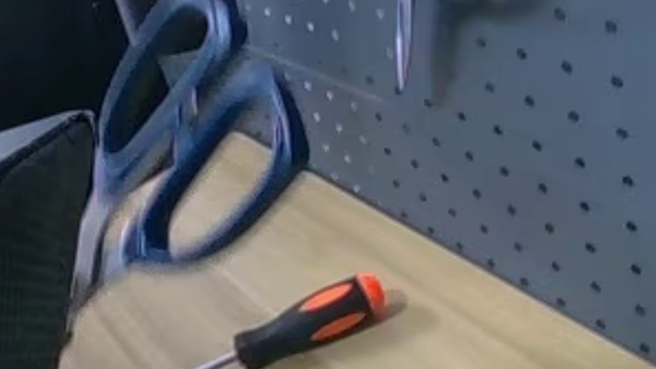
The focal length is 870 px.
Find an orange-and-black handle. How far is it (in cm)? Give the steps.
Position in the image: (341, 308)
Endpoints: (237, 351), (383, 293)
Apparent span = √((383 - 237)² + (351 - 293)²) = 157 px
Real span ≈ 8.3 cm
Depth = focal length × real span / apparent span = 870 × 8.3 / 157 = 46.0 cm
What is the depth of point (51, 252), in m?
0.092
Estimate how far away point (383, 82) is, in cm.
48.2
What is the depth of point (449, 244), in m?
0.503
